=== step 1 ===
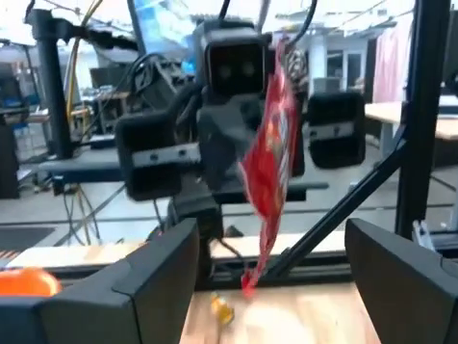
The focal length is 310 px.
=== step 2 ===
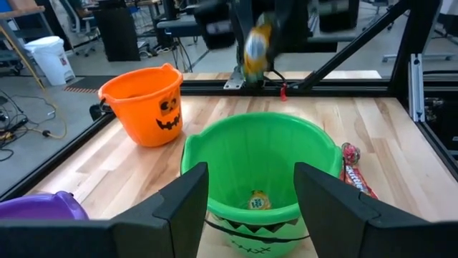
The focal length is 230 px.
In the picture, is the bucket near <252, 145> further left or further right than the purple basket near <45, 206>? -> right
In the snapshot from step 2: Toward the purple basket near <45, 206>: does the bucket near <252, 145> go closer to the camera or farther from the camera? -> closer
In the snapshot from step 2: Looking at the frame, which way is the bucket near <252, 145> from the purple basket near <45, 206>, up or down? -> up
